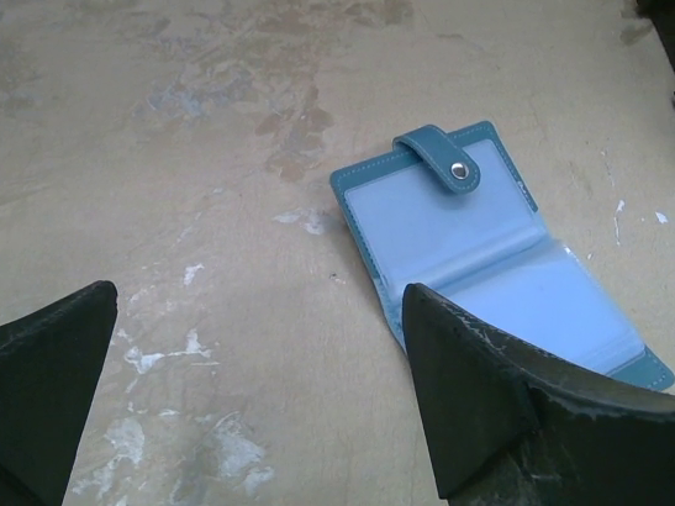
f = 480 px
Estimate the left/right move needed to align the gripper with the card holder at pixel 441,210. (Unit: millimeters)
Right 89 mm
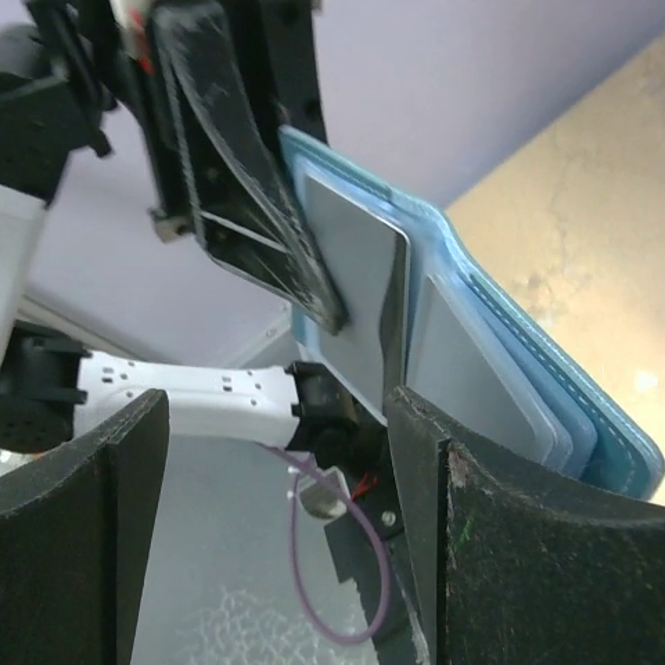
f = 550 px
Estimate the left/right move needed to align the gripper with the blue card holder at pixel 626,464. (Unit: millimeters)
Right 68 mm
